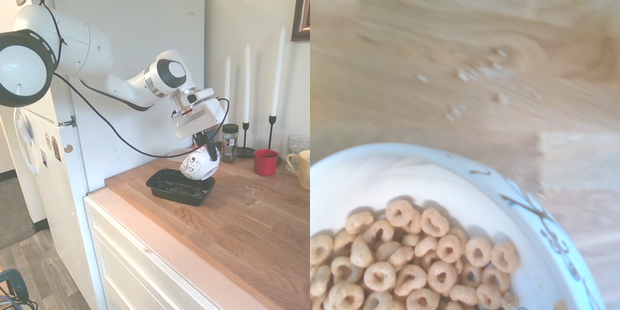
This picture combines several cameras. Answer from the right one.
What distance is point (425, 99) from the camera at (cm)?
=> roughly 27.9 cm
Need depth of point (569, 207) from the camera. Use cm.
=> roughly 32.7 cm
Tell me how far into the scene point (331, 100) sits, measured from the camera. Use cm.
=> roughly 25.1 cm
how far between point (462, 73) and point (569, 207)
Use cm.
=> roughly 14.3 cm
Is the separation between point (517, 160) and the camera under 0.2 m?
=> no
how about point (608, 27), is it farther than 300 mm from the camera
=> yes
